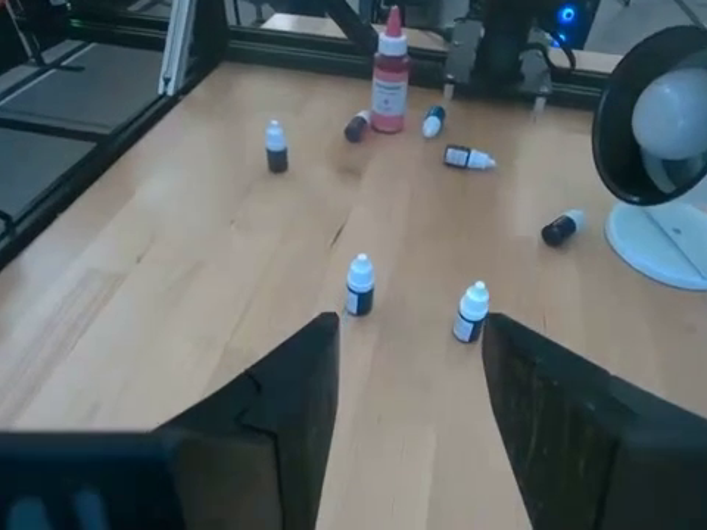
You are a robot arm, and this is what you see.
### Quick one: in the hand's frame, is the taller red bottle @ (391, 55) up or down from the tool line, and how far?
3in up

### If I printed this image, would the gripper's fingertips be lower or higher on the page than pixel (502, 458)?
higher

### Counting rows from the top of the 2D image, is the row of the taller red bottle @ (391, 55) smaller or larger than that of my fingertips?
smaller

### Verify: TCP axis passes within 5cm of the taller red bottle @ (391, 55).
no

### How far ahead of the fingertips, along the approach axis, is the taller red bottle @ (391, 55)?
16in

